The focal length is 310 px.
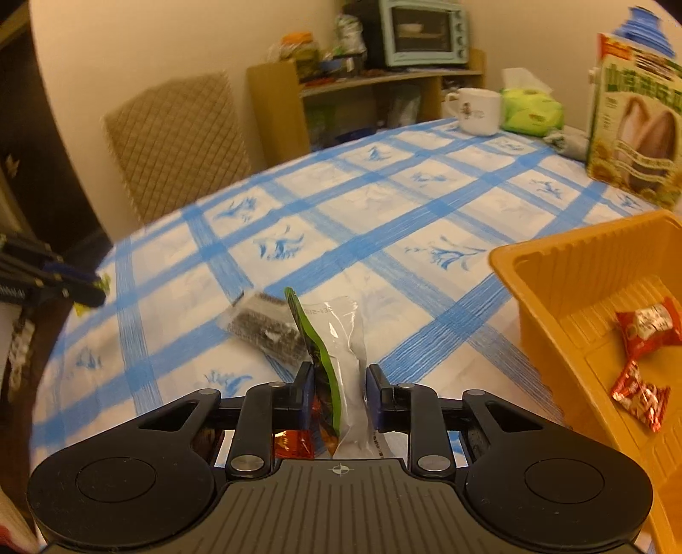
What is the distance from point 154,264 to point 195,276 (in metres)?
0.078

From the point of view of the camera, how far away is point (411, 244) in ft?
0.921

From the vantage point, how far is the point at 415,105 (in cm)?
109.6

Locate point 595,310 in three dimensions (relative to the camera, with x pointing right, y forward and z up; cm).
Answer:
(20.7, 19.7, -1.3)

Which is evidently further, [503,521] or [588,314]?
[588,314]

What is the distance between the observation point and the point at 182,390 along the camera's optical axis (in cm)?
19.8

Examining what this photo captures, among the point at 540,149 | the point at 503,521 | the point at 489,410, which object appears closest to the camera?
the point at 503,521

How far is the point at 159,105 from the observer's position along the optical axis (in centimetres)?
74.5

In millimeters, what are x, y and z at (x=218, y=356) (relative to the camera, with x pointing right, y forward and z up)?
(-88, 216, -44)

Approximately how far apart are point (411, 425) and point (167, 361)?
21.1 centimetres

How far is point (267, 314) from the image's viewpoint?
21.1cm

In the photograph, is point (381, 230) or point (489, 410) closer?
point (489, 410)

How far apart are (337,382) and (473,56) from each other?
1511 mm

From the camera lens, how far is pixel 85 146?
785mm

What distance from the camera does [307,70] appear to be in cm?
92.1

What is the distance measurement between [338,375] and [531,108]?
649 millimetres

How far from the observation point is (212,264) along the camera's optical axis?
0.978ft

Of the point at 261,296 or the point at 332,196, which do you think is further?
the point at 332,196

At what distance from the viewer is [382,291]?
243mm

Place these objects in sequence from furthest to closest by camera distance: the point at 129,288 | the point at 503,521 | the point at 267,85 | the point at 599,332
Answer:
the point at 267,85 → the point at 129,288 → the point at 599,332 → the point at 503,521

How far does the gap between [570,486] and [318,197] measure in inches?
14.51

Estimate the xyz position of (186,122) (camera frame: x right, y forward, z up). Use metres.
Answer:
(-0.487, 0.819, 0.547)

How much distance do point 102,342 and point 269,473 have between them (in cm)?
28.1
